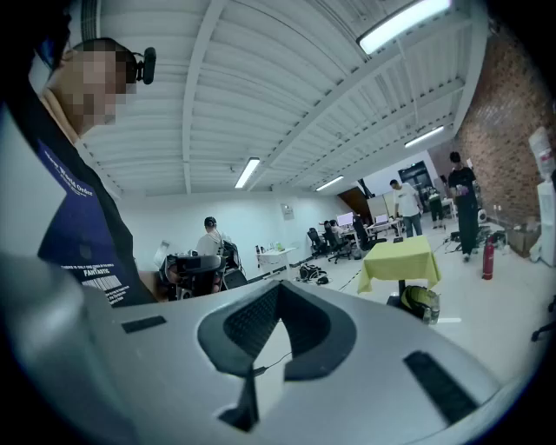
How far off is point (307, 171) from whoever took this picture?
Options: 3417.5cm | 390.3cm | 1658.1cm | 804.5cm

390.3cm

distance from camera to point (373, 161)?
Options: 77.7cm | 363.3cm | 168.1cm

363.3cm

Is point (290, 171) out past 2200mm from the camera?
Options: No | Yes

Yes

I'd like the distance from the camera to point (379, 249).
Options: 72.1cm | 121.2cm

121.2cm

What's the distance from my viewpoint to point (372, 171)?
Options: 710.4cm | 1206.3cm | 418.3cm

418.3cm

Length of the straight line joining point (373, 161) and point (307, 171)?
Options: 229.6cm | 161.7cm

229.6cm

